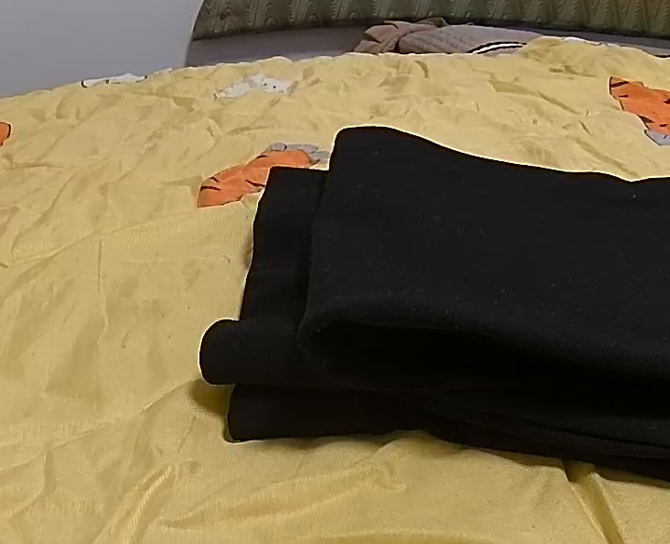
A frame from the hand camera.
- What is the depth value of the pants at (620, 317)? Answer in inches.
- About 6.9 inches.
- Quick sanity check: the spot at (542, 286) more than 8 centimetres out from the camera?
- Yes.
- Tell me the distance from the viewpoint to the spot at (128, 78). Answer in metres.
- About 0.689 metres.
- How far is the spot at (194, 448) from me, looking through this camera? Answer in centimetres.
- About 17.6 centimetres.
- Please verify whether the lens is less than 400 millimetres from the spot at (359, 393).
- Yes.
